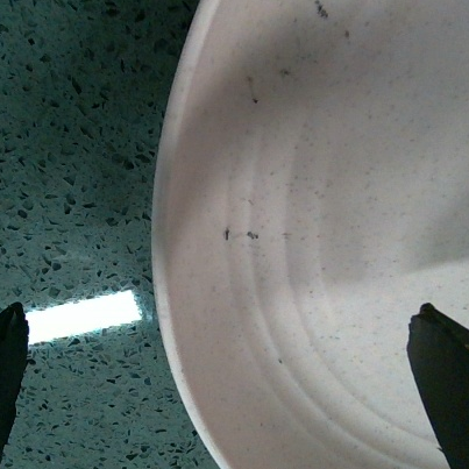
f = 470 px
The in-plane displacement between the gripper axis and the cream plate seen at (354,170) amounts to 34 millimetres to the right and 24 millimetres up.
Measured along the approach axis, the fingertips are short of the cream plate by 26 millimetres.
